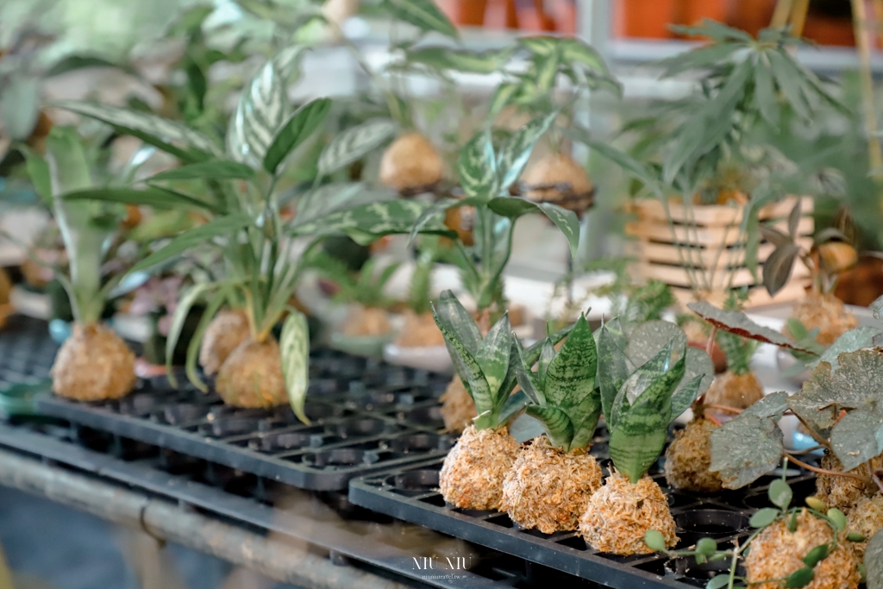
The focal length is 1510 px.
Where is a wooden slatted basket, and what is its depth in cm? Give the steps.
Location: (711, 247)
Opposite edges: (630, 242), (807, 247)
Span in the image = √((807 − 630)² + (247 − 242)²) = 177 px
Actual span ≈ 21.4 cm
Depth = focal length × actual span / span in the image = 1510 × 21.4 / 177 = 182.6 cm
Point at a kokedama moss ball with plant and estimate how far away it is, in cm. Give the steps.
Location: (564, 441)
Opposite edges: (543, 532), (580, 316)
Span in the image = √((580 − 543)² + (532 − 316)²) = 219 px
Actual span ≈ 17.5 cm
Depth = focal length × actual span / span in the image = 1510 × 17.5 / 219 = 120.7 cm
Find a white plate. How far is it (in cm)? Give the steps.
Location: (419, 358)
Opposite edges: (383, 352), (453, 365)
Span in the image = √((453 − 383)² + (365 − 352)²) = 71 px
Actual span ≈ 8.4 cm
Depth = focal length × actual span / span in the image = 1510 × 8.4 / 71 = 178.6 cm
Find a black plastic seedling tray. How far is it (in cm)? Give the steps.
Location: (278, 439)
Opposite edges: (45, 414), (441, 421)
Span in the image = √((441 − 45)² + (421 − 414)²) = 396 px
Actual span ≈ 39.6 cm
Depth = focal length × actual span / span in the image = 1510 × 39.6 / 396 = 151.0 cm
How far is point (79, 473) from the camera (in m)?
1.553
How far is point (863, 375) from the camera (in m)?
1.122
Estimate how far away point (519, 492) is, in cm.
119.6
